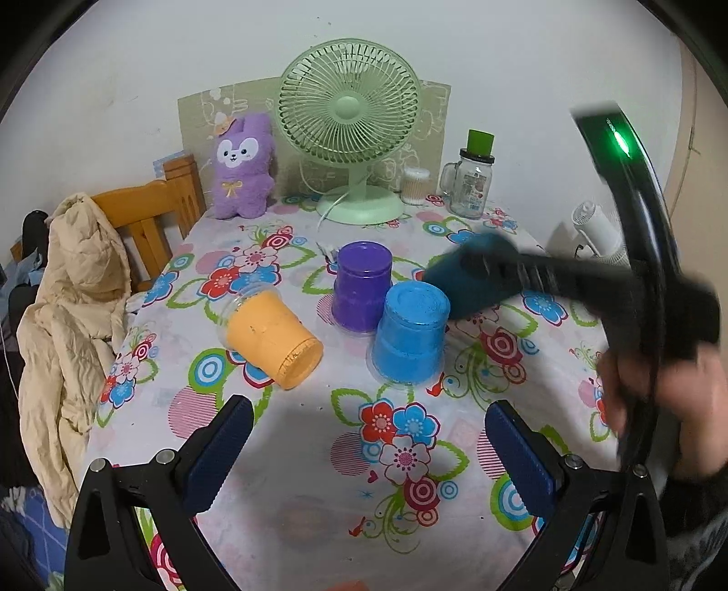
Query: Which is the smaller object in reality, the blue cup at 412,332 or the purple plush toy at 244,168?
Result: the blue cup
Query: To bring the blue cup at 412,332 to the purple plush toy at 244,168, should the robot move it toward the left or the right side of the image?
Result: left
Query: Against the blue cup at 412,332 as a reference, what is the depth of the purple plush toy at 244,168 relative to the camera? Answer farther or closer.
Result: farther
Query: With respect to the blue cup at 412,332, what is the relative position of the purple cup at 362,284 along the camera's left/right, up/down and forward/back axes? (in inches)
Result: left by 1.5 inches / up by 1.6 inches / forward by 1.7 inches
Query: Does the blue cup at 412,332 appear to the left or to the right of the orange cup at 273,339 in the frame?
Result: right
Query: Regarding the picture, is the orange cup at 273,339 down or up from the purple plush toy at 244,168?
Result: down
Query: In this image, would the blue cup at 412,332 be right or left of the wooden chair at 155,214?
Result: right
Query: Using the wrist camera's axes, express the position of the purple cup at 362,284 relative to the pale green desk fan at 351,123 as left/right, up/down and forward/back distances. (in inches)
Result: right by 0.7 inches / down by 9.4 inches / back by 2.6 inches
